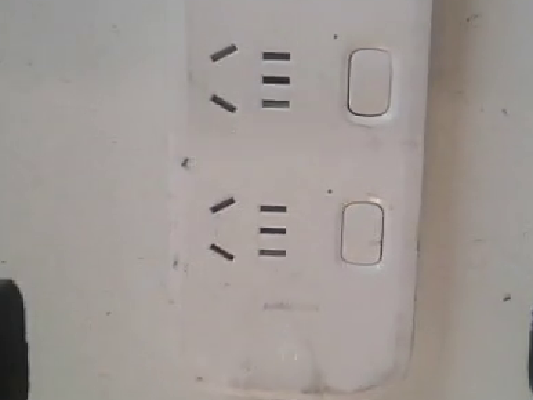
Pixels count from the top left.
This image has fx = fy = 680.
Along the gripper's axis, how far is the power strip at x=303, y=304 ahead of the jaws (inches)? 2.3 in
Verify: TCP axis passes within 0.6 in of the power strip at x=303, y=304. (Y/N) N
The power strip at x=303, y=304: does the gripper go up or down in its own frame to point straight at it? down
